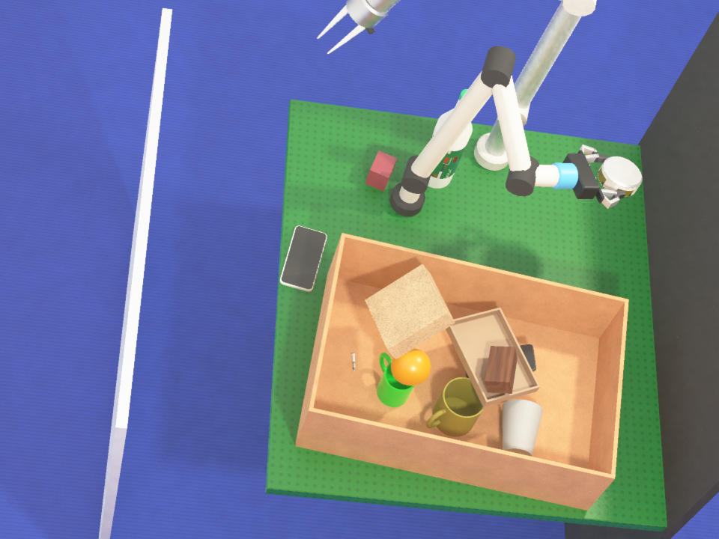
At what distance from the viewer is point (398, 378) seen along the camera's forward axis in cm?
316.3

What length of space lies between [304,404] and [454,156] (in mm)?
645

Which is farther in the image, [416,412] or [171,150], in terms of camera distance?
[171,150]

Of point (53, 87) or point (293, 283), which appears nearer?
point (293, 283)

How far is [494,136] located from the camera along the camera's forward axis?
3.519 m

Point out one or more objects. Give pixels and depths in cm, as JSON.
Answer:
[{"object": "box", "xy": [409, 311], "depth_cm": 315.3}, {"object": "mug", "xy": [456, 408], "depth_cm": 328.0}]

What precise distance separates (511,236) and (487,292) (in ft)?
0.744

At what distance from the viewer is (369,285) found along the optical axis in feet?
11.107

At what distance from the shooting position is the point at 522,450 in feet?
10.469

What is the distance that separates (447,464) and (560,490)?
231 mm

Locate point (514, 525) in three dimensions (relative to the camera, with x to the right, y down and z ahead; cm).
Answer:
(37.7, 62.2, 392.1)

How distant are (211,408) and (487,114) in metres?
1.203

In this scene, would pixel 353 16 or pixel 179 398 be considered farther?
pixel 179 398

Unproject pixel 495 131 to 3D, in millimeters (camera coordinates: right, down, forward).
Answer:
(295, -300, 3508)

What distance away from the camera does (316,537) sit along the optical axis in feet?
12.506

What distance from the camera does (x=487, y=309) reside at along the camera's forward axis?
339.6cm

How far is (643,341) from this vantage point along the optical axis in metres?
3.449

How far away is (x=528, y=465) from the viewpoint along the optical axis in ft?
10.147
